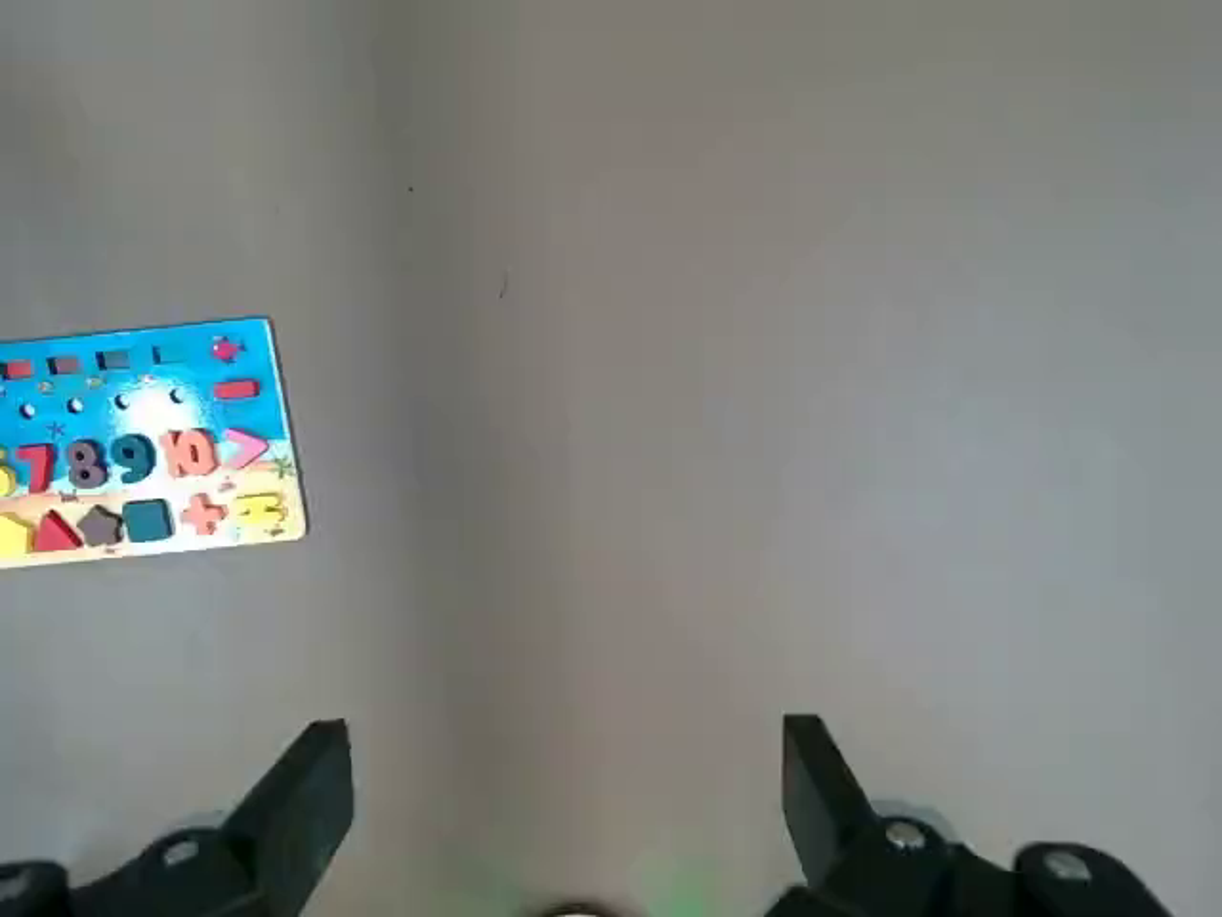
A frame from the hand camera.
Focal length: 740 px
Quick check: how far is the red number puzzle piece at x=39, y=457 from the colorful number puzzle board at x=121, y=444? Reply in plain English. Somewhere around 69 millimetres.
